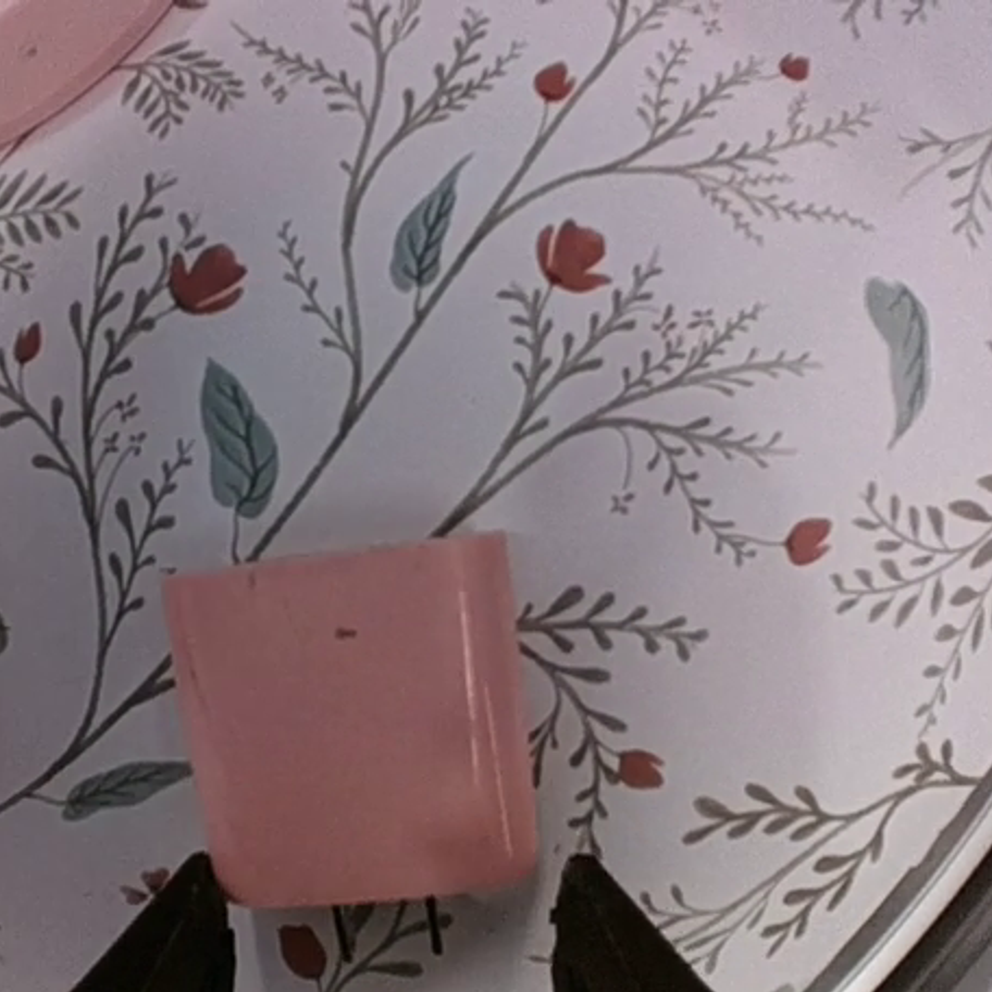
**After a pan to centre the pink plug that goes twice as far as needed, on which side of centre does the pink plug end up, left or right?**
Right

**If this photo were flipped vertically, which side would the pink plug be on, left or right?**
Left

